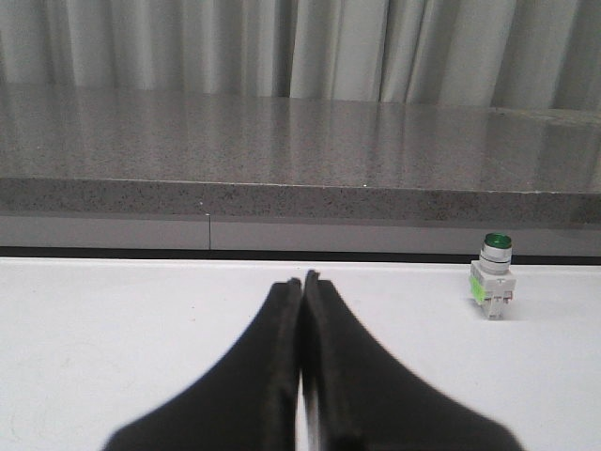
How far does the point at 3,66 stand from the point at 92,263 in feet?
2.530

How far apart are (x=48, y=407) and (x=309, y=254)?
0.310 metres

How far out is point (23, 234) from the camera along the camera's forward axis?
51.8 centimetres

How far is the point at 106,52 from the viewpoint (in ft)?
3.516

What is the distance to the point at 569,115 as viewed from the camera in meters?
1.072

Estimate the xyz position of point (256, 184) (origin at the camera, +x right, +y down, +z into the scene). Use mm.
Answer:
(-49, -22, 505)

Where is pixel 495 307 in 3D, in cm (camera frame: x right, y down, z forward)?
(18.9, 10.0, 45.1)

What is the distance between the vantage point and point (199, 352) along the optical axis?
392 millimetres

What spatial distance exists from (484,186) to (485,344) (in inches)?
7.57

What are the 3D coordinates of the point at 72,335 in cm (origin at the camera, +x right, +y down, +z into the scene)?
(-19.8, 11.4, 40.2)

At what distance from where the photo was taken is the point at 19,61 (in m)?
1.038

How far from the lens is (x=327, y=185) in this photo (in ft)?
1.681

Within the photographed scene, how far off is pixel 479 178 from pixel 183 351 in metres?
0.396

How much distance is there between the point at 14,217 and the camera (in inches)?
19.94

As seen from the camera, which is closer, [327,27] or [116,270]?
[116,270]

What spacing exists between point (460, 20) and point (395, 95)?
0.235 m

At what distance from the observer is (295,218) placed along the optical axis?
1.719ft

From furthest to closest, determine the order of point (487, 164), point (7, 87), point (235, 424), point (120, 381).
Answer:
point (7, 87) → point (487, 164) → point (120, 381) → point (235, 424)

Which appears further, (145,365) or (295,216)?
(295,216)

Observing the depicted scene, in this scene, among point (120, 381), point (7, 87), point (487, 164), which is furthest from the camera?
point (7, 87)

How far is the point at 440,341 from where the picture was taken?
1.386 feet

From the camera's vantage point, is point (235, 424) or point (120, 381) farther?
point (120, 381)

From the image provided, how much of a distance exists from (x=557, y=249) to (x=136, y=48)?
931mm
